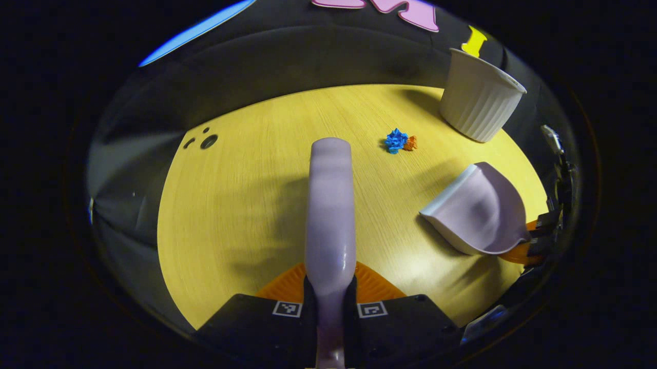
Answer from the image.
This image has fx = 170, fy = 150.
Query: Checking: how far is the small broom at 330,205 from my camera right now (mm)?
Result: It's roughly 122 millimeters from the lens.
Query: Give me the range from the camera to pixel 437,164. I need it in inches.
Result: Roughly 10 inches.
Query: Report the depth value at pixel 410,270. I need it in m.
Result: Somewhere near 0.17 meters.
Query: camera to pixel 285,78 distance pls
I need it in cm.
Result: 32 centimeters.
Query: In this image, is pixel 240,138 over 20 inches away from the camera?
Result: Nope.
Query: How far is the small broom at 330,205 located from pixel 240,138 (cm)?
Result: approx 30 centimeters
